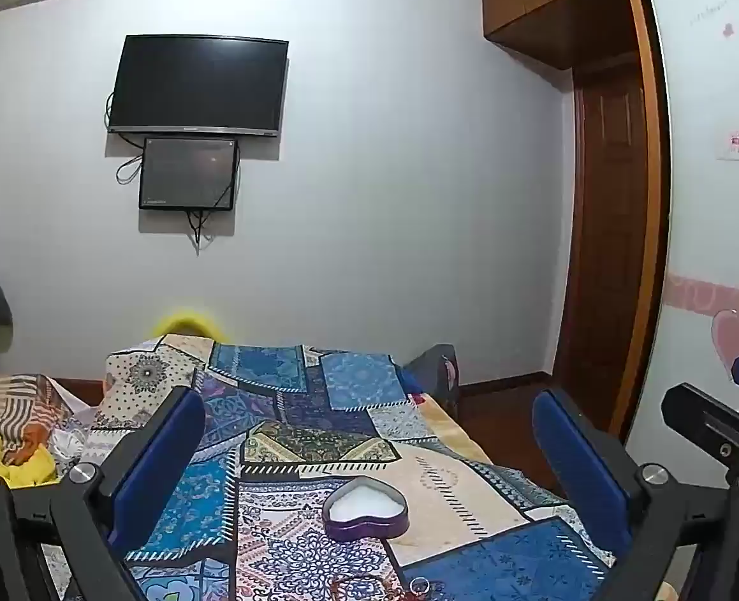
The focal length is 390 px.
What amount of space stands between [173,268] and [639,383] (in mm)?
1822

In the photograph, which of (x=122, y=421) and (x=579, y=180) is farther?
(x=579, y=180)

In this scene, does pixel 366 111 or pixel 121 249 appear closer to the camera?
pixel 121 249

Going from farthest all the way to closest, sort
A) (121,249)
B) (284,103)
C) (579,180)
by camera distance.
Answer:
(579,180), (284,103), (121,249)

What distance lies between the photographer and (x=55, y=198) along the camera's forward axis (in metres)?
1.209

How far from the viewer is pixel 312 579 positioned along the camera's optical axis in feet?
1.070

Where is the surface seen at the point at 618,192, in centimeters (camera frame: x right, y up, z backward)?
(133.3, 55.6, -173.6)

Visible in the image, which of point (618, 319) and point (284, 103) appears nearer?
point (284, 103)

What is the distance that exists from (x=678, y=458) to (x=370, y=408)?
1017 millimetres

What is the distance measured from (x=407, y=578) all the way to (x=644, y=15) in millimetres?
1660

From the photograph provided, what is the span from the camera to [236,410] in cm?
74.8

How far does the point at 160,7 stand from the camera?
1.179 metres

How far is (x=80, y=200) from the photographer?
1.258m

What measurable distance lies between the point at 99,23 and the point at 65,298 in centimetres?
123.4

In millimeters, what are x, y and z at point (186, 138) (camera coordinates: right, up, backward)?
(-718, 623, -1320)

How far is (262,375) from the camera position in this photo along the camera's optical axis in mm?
972

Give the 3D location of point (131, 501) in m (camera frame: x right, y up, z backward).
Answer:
(-0.054, -0.047, -0.069)

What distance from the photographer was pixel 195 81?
127.1 cm

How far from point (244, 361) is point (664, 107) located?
154.4cm

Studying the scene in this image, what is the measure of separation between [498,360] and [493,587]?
1992 millimetres

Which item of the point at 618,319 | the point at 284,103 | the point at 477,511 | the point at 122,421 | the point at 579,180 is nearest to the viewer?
the point at 477,511

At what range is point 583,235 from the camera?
2.012 meters

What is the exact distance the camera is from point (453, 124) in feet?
5.819
